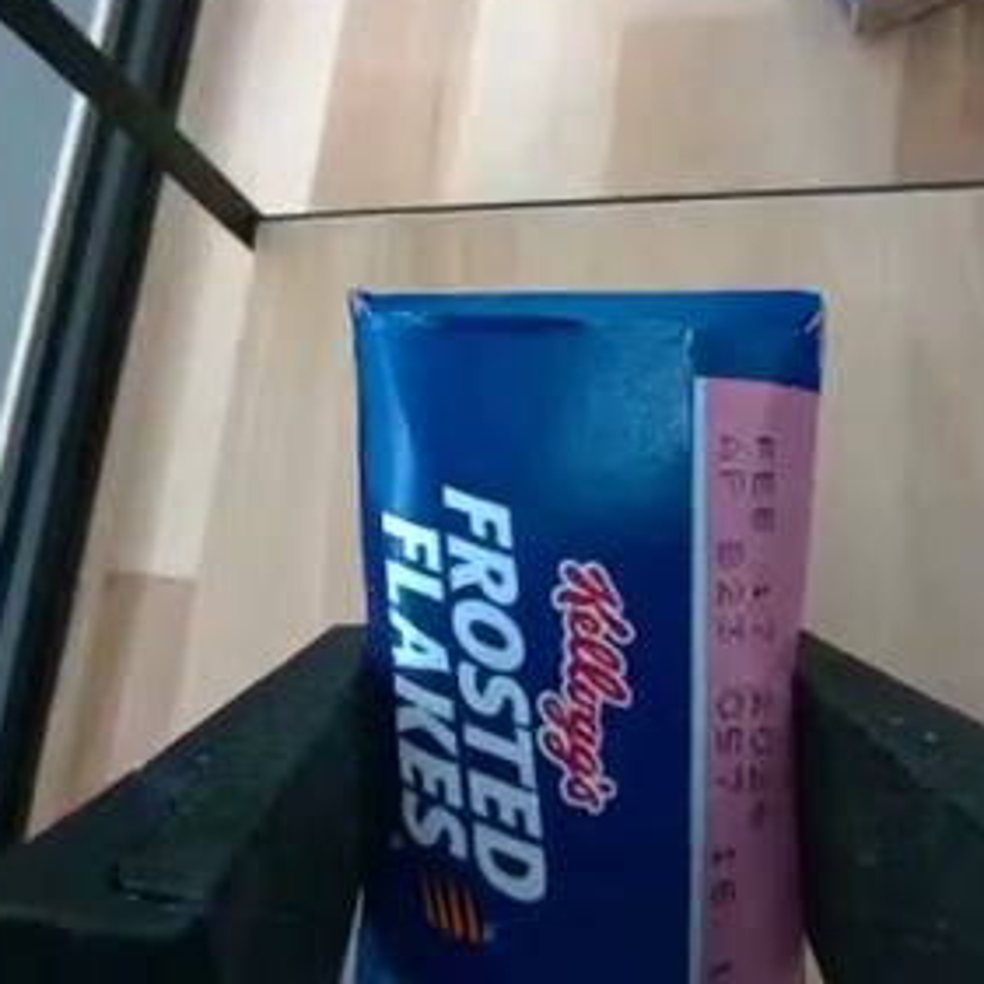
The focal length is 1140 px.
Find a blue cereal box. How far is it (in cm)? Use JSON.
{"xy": [583, 418], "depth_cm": 9.0}
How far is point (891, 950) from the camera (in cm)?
7.9
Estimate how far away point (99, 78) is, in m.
0.217
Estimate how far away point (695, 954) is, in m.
0.088
